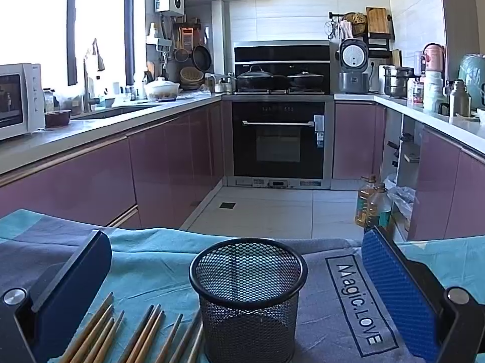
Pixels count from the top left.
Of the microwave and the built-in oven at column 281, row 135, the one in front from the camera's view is the microwave.
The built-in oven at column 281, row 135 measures 0.8 metres across.
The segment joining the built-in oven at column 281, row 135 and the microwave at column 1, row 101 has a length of 2.1 metres.
